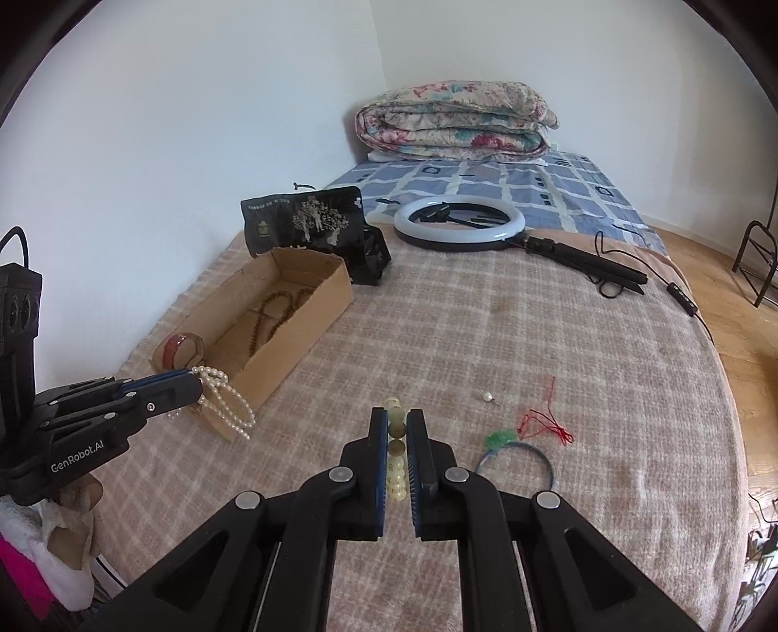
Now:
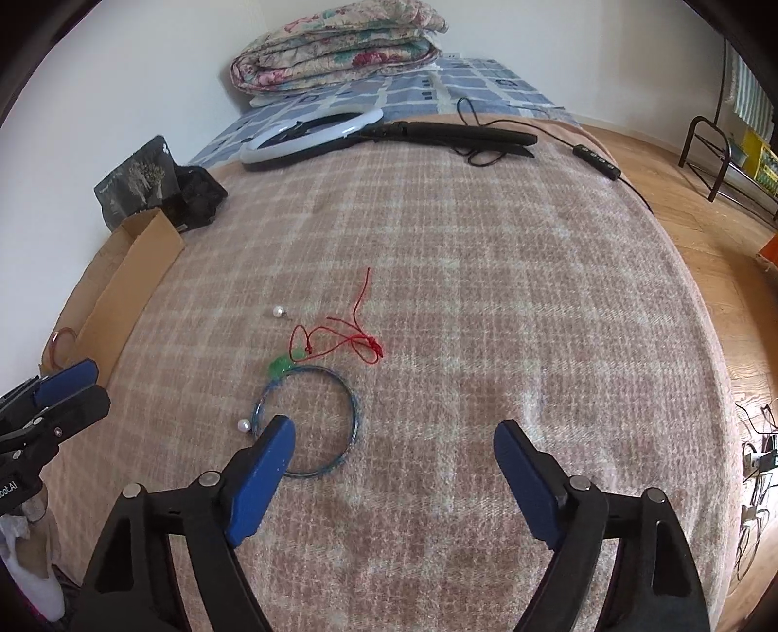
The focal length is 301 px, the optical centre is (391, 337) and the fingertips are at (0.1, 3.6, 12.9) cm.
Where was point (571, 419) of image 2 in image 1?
[659, 487]
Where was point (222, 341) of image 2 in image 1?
[432, 410]
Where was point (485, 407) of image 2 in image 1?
[619, 477]
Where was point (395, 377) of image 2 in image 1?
[574, 455]
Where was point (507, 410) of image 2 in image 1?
[631, 479]
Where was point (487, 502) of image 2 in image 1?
[617, 532]
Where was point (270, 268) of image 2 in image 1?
[468, 356]
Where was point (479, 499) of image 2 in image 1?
[613, 530]
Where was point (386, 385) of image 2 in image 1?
[569, 460]
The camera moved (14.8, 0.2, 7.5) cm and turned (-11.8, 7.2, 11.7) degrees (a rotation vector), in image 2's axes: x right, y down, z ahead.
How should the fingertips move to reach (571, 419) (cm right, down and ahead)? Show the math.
Match in image 1: (659, 487)
Lens distortion: too large to triangulate
Depth ≈ 14.8 cm
Right of the camera ≈ 10.6 cm
Down from the camera ≈ 4.8 cm
Offset = (right, down, depth) − fingertips = (10.6, 4.8, 14.8) − (0.1, 3.6, 12.9) = (10.5, 1.2, 1.9) cm
Between the fingers? no
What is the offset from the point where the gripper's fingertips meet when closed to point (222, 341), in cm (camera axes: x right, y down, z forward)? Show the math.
Match in image 1: (432, 410)
Lens distortion: too large to triangulate
Depth ≈ 21.4 cm
Right of the camera ≈ -13.5 cm
Down from the camera ≈ 0.3 cm
Offset = (right, down, depth) − fingertips = (-13.5, 0.3, 21.4) − (0.1, 3.6, 12.9) = (-13.6, -3.3, 8.5) cm
Between the fingers? no
